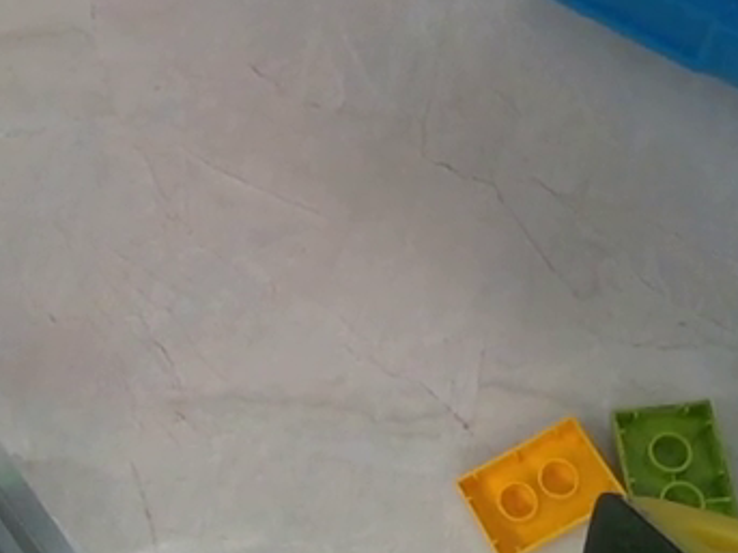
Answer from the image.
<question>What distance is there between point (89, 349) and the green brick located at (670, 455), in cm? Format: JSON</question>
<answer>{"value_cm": 24.2}</answer>
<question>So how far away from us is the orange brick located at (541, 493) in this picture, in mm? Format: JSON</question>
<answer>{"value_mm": 304}</answer>
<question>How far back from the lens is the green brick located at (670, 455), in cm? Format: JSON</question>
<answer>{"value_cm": 30.1}</answer>
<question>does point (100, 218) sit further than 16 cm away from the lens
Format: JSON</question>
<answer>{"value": true}</answer>
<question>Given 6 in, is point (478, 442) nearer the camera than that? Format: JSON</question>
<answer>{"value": false}</answer>
